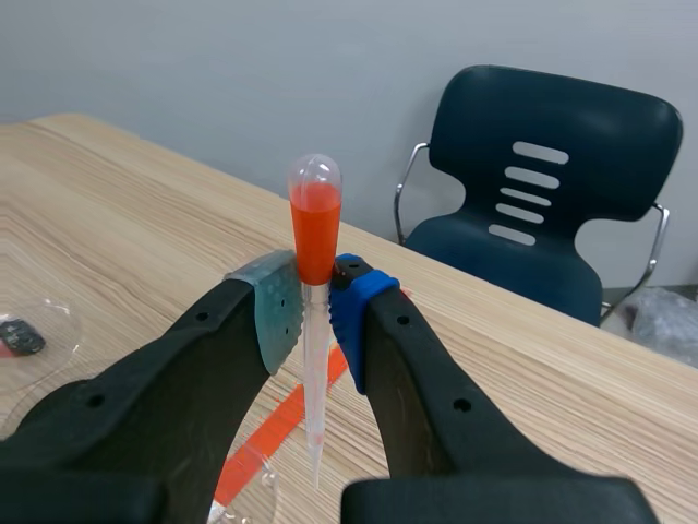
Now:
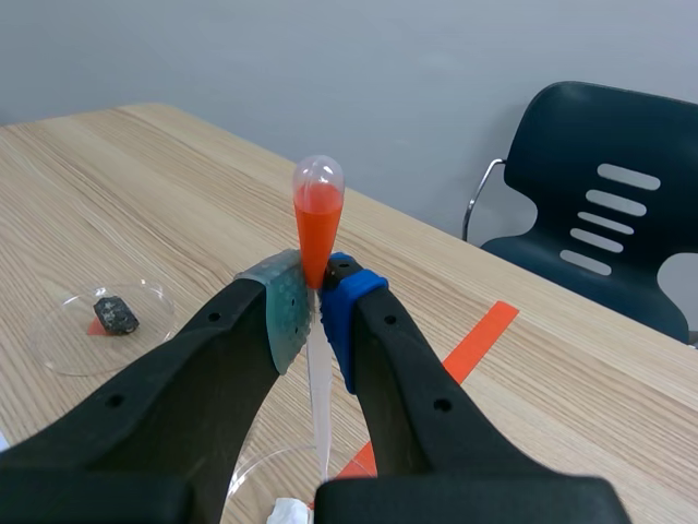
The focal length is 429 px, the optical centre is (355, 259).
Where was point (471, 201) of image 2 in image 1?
[399, 185]
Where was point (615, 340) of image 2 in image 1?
[495, 313]
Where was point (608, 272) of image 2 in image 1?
[532, 242]
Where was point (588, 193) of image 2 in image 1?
[507, 170]
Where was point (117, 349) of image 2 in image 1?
[24, 369]
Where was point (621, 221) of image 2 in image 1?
[538, 194]
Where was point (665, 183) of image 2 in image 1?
[573, 157]
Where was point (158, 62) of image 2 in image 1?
[72, 66]
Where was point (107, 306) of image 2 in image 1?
[9, 329]
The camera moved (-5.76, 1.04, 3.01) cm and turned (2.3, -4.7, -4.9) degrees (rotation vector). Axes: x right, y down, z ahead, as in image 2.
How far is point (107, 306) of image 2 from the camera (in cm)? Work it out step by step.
In image 1: (9, 329)
Lens distortion: too large to triangulate
Depth by eye ≈ 29.4 cm
